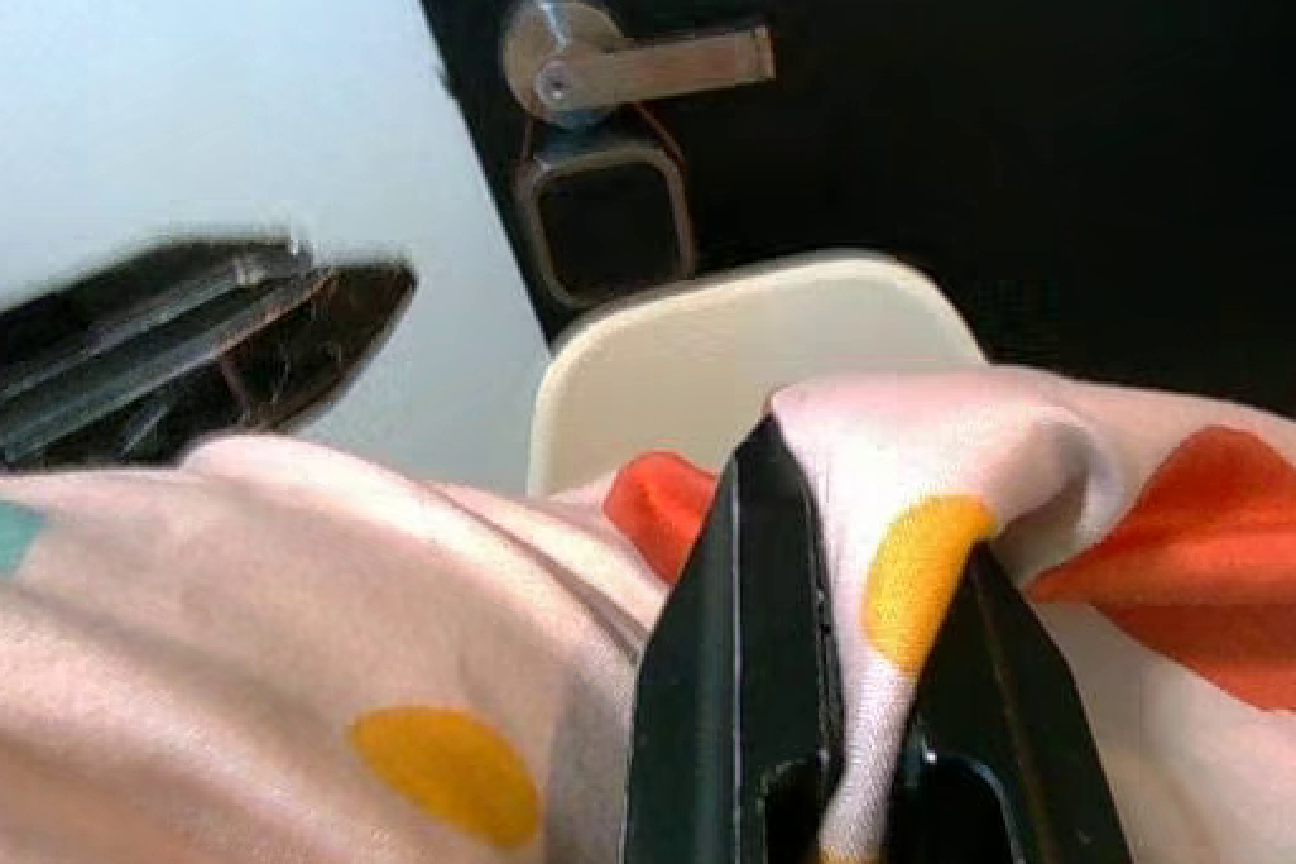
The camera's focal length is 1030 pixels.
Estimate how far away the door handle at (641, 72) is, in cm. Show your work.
Actual size ≈ 11.6 cm
Opposite edges: (504, 48), (730, 88)
Apparent size = √((730 − 504)² + (88 − 48)²) = 230 px
Distance = focal length × actual size / apparent size = 1030 × 11.6 / 230 = 51.9 cm
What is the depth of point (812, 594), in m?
0.08
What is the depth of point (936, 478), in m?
0.08
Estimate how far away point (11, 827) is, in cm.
6.3
